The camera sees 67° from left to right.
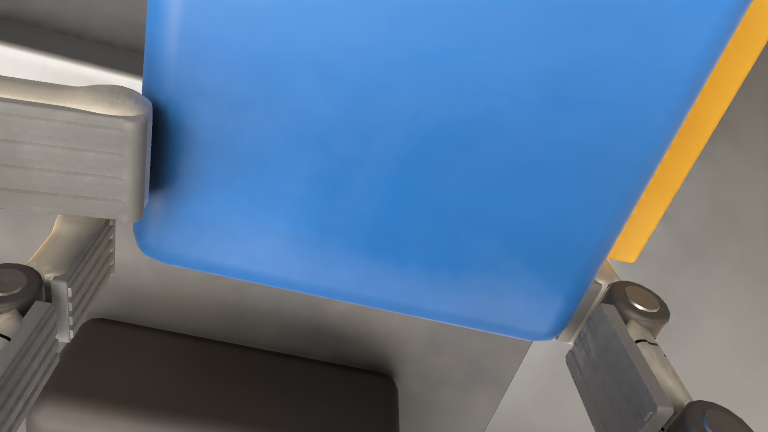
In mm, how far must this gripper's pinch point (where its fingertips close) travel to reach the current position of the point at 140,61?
77

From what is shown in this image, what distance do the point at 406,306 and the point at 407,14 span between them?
0.061 metres

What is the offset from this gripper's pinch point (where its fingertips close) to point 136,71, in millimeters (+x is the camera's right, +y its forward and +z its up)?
(-58, 10, 41)

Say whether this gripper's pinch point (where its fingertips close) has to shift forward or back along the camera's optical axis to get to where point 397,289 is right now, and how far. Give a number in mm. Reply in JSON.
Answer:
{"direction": "back", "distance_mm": 31}

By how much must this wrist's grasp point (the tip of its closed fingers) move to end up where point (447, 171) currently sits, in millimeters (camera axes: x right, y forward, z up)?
(24, -45, 8)

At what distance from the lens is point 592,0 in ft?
0.306

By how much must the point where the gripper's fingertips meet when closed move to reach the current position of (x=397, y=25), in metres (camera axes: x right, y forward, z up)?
(0.014, -0.059, 0.031)

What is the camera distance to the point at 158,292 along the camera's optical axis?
9.36 inches

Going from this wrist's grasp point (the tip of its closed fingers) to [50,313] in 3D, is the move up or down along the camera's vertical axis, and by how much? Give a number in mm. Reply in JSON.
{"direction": "down", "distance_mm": 22}

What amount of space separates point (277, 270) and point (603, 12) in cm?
7.7

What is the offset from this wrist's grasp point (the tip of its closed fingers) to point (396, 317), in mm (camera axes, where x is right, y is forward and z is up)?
(17, 91, -43)

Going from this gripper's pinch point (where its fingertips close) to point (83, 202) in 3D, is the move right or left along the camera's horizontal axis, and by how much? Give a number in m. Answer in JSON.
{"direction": "left", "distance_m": 0.039}

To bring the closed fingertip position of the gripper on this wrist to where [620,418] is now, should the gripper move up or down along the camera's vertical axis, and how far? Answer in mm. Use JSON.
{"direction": "down", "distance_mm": 42}

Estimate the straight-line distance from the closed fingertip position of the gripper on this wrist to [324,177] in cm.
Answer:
4.5

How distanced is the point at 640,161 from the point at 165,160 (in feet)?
0.290

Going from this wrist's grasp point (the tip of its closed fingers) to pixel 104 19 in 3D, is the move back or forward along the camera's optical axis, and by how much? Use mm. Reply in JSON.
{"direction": "forward", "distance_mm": 19}

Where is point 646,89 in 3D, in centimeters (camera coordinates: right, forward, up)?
(4.6, 10.1, 2.2)

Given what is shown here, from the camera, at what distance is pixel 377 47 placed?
3.82 inches

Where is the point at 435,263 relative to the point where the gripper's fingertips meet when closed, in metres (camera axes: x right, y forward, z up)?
(0.022, -0.034, -0.010)

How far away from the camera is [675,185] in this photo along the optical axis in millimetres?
160
